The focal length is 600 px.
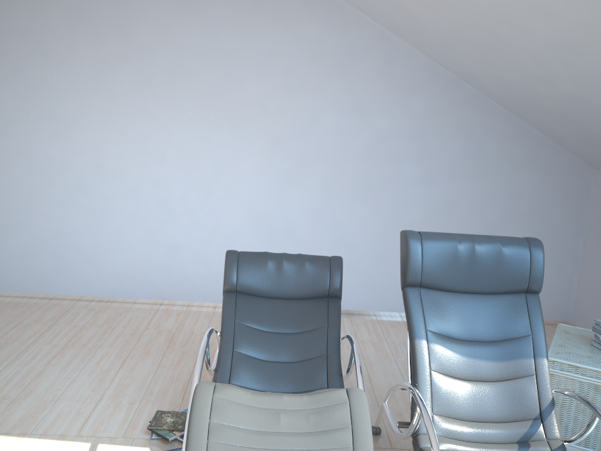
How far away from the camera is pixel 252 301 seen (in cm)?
357

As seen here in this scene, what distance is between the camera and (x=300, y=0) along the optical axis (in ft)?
16.7

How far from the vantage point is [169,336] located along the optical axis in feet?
15.7

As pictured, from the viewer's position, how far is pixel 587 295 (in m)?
5.39

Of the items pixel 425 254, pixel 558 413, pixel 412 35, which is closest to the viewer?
pixel 425 254

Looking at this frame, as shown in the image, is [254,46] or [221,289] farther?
[221,289]

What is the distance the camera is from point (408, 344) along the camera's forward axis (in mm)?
3027

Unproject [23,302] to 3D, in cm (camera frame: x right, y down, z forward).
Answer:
(-247, 69, 535)

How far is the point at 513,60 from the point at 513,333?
1857 millimetres

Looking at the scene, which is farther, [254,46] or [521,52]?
[254,46]

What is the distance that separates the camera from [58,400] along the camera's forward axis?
3.65 meters

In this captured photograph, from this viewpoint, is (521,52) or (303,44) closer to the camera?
(521,52)

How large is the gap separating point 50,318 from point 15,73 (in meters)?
2.10

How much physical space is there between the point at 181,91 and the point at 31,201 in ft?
5.46

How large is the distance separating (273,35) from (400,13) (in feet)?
3.96

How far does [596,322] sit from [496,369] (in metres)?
1.17

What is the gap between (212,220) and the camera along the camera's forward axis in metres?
5.41

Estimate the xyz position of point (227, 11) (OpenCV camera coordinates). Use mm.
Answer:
(-614, -1805, 5084)

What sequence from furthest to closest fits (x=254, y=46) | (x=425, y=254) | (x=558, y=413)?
(x=254, y=46), (x=558, y=413), (x=425, y=254)

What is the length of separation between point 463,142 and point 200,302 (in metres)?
2.81

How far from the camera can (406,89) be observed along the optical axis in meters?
5.24

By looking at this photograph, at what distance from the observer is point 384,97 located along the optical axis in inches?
207

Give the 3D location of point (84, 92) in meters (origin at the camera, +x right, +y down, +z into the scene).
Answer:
(-1.85, -1.14, 5.17)
